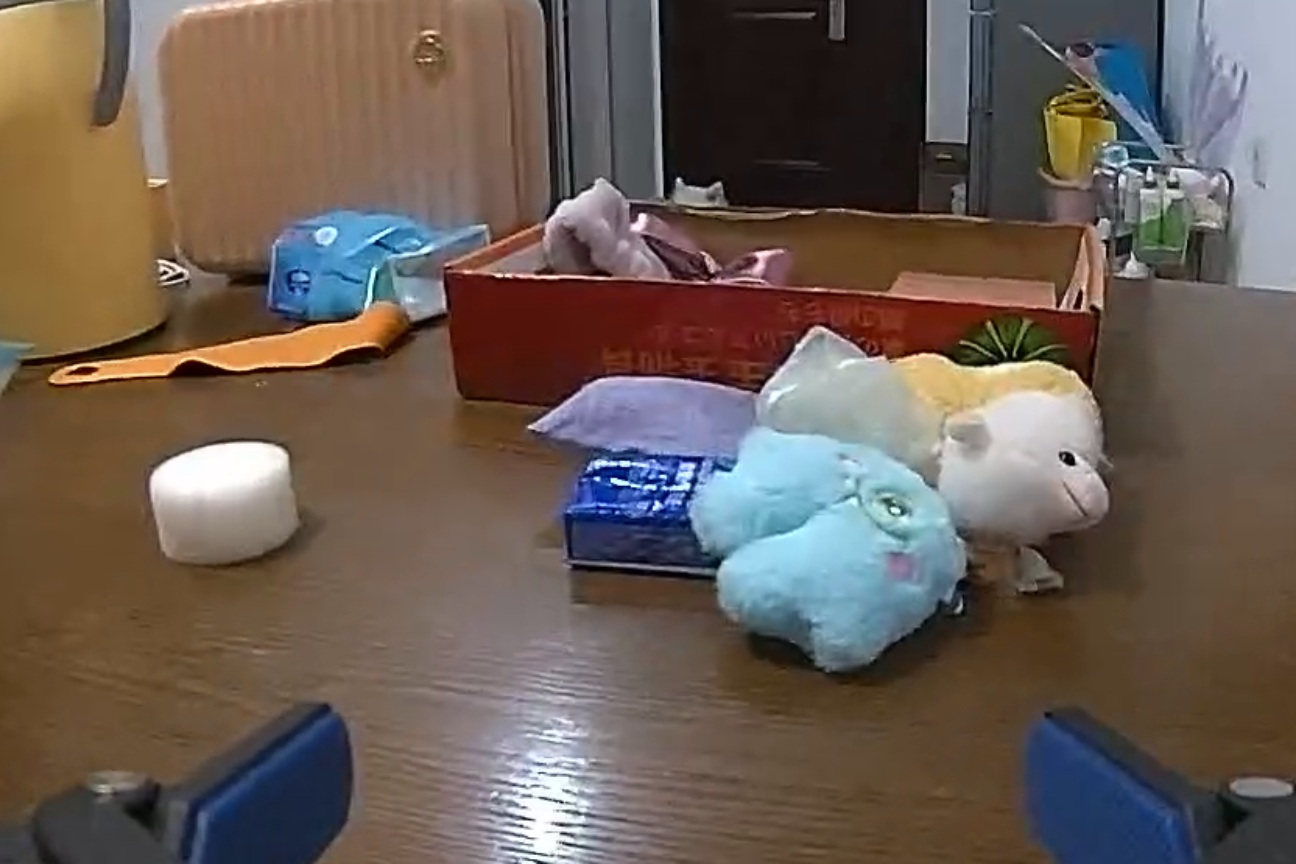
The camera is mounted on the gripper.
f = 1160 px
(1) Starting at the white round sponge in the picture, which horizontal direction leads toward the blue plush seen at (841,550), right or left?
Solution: Right.
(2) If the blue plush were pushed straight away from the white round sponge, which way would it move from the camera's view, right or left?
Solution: Right.
